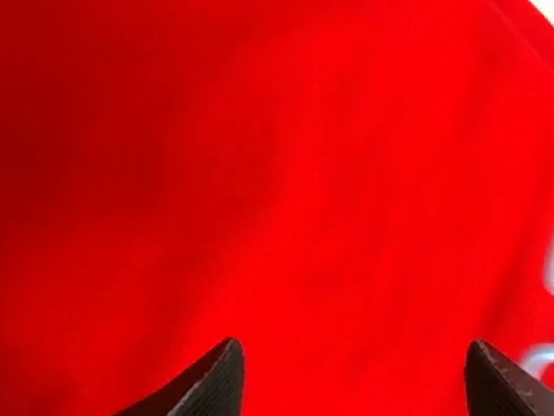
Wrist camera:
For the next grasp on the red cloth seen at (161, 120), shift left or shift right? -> The answer is left.
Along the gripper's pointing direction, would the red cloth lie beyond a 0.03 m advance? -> yes
